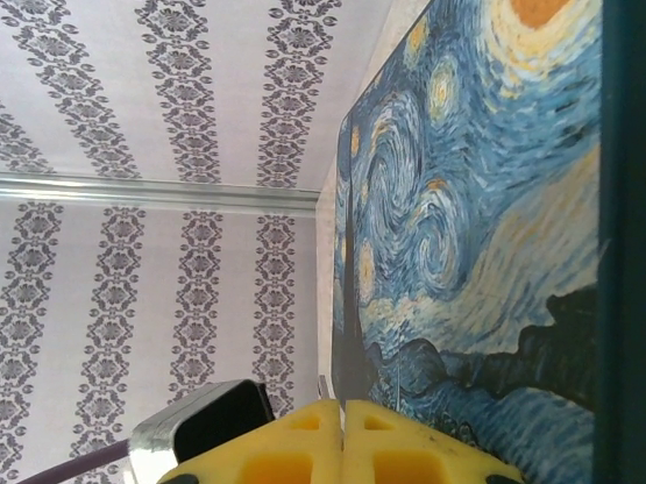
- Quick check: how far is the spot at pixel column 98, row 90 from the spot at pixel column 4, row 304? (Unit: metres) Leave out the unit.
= 0.403
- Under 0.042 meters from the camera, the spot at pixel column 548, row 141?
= No
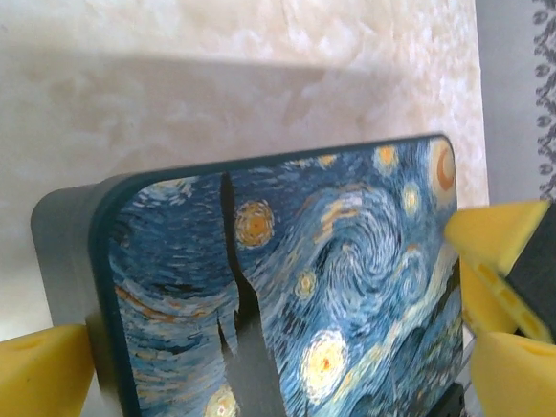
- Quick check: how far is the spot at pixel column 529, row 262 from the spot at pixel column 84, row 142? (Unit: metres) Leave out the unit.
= 0.170
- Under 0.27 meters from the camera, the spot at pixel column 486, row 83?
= No
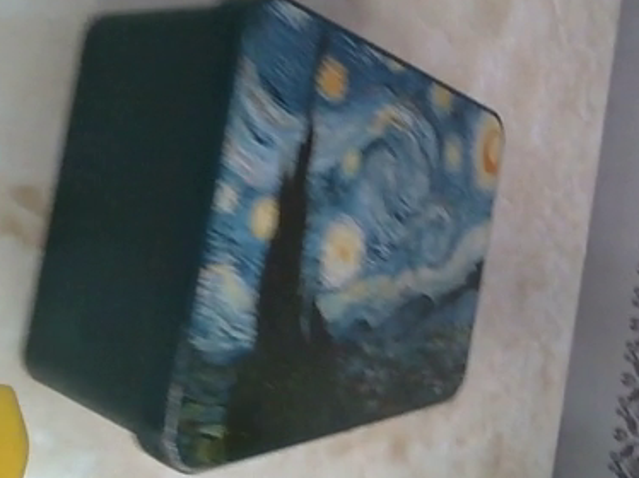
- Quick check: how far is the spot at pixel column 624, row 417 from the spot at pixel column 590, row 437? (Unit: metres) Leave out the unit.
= 0.044
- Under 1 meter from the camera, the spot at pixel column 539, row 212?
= Yes
